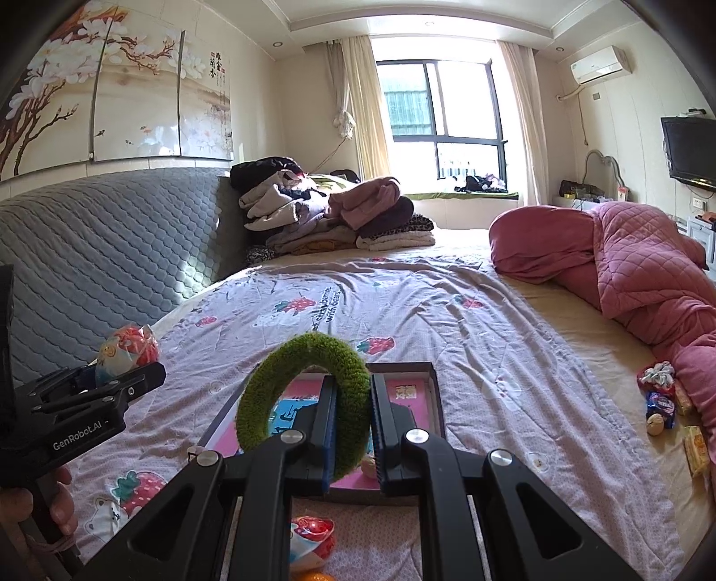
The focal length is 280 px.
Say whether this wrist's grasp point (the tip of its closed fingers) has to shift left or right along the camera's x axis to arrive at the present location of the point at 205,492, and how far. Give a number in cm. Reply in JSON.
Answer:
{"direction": "left", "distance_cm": 3.9}

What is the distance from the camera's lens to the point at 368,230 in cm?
127.3

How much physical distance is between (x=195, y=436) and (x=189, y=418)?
0.048 metres

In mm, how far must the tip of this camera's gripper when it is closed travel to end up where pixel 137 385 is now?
145

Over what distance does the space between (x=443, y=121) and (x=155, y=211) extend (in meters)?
3.435

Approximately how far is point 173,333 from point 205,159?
51.92 inches

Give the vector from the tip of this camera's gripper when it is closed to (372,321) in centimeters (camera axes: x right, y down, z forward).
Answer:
(3.8, -1.7, 49.4)

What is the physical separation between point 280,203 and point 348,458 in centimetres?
142.0

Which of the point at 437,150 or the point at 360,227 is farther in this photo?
the point at 437,150

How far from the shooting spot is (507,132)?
8.201ft

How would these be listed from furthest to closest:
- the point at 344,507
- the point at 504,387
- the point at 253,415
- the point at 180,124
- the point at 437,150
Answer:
the point at 437,150 > the point at 180,124 > the point at 504,387 > the point at 344,507 > the point at 253,415

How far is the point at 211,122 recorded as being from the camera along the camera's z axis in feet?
4.310

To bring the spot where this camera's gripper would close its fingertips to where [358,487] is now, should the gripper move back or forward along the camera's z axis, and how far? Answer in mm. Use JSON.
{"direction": "forward", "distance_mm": 127}

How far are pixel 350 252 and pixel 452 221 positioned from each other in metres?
1.901

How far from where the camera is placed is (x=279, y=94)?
2235 mm

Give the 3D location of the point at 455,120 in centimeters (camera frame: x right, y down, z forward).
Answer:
(129.2, -248.9, 273.7)

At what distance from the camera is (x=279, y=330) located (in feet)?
2.046

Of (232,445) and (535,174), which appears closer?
(232,445)

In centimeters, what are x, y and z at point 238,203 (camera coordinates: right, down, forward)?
(-67.2, -63.1, 138.8)

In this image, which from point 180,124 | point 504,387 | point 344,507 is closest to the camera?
point 344,507

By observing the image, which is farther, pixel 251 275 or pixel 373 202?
pixel 373 202

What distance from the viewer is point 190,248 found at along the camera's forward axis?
1.012 m

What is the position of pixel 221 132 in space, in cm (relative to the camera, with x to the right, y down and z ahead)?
(-93.7, -126.4, 145.4)

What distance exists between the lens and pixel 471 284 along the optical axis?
2.412ft

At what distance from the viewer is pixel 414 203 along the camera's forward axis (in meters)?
2.698

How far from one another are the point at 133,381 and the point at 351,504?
0.774 ft

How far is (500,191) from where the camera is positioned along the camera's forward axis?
255.2 centimetres
